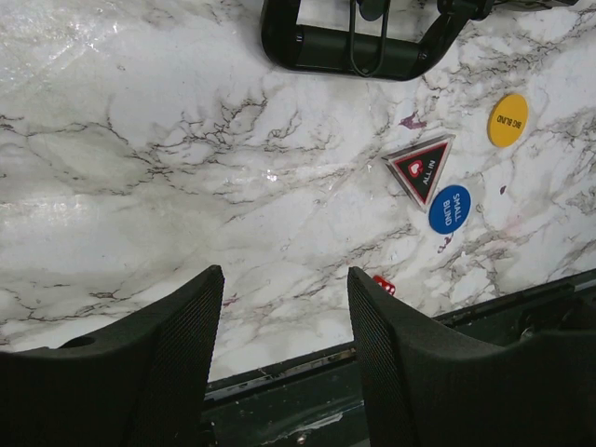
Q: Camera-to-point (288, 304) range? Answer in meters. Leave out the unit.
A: 0.310
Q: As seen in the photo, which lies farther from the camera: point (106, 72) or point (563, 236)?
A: point (563, 236)
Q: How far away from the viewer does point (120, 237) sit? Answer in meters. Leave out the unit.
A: 0.233
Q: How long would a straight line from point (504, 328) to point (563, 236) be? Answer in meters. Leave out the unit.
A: 0.139
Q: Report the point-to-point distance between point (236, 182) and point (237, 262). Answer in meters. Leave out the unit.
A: 0.062
